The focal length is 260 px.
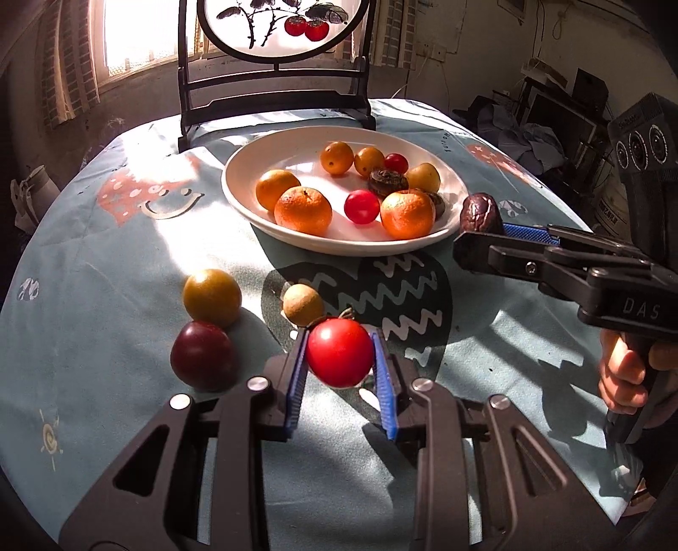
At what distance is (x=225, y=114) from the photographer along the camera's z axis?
383mm

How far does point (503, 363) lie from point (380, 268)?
0.123m

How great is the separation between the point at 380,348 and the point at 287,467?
84 millimetres

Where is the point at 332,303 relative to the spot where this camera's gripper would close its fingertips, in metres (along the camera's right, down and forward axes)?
(-0.004, -0.011, 0.050)

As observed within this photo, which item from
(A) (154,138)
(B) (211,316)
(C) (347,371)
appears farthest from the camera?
(A) (154,138)

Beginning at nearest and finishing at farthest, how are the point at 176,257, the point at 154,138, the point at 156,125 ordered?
the point at 176,257, the point at 154,138, the point at 156,125

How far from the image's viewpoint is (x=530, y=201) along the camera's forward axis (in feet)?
1.034

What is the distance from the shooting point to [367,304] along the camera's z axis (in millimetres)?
181

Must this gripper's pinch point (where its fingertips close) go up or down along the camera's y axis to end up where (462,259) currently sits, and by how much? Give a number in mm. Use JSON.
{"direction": "up", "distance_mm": 39}

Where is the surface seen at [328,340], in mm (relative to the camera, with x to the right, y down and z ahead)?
(-4, 29, 103)

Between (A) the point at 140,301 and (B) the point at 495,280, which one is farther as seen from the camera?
(B) the point at 495,280

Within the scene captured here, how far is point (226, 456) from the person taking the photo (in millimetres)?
47

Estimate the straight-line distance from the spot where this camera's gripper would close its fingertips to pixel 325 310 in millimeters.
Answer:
49

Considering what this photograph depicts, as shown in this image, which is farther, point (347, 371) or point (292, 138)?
point (292, 138)

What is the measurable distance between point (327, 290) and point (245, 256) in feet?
0.235

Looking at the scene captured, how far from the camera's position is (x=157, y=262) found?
0.183 meters

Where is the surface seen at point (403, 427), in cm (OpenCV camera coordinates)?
(1.9, 4.7, 6.6)

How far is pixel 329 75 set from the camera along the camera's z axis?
398 mm

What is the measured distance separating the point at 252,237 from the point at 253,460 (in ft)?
0.614

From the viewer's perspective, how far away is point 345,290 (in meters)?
0.185

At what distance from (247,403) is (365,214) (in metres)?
0.178

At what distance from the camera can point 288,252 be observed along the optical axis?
0.204 meters

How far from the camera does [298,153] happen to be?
12.23 inches

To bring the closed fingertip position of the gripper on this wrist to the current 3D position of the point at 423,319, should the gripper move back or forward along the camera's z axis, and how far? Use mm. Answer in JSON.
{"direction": "forward", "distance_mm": 49}

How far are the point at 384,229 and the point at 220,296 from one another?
0.146 m

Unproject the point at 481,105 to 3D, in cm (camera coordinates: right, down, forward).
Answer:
(66.9, -77.1, 91.5)

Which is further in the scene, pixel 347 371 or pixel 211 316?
pixel 211 316
